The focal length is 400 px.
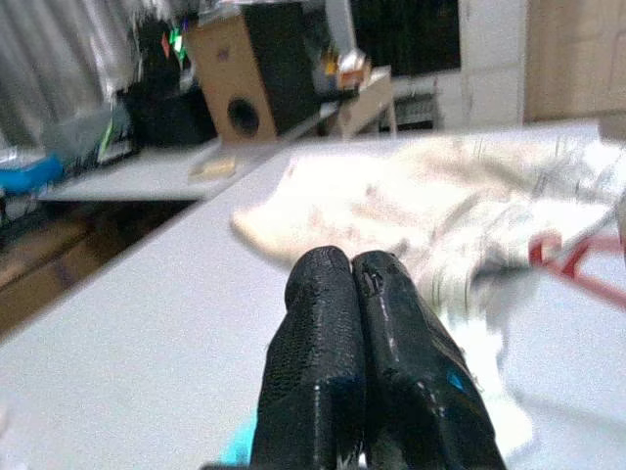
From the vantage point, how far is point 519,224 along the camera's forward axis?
48.3 cm

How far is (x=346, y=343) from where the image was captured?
6.2cm

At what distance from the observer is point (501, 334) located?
0.363 meters

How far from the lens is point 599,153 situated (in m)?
0.535

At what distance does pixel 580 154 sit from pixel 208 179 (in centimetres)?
74.0

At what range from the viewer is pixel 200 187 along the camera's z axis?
90.8 centimetres

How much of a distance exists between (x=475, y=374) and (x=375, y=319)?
0.297m

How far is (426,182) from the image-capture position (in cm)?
59.5

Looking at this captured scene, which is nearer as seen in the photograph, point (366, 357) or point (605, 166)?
point (366, 357)

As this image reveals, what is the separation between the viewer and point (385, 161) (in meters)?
0.685

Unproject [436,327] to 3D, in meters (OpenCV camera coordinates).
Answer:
(0.021, 0.016, 0.068)

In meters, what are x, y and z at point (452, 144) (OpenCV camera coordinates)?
(0.235, -0.157, 0.683)

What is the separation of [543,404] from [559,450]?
3.5cm

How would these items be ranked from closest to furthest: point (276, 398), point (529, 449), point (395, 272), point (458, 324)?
point (276, 398)
point (395, 272)
point (529, 449)
point (458, 324)

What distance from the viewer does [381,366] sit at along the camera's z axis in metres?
0.061

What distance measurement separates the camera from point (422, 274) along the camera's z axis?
0.399m

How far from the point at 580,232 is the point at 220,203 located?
24.48 inches

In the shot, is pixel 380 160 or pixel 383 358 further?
pixel 380 160

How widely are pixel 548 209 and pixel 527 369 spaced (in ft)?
0.879

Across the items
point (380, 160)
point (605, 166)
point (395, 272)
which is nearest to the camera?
point (395, 272)

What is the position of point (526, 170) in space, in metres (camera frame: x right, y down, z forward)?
(0.293, -0.089, 0.549)

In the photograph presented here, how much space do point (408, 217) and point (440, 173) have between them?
0.139 meters

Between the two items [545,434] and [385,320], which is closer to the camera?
[385,320]
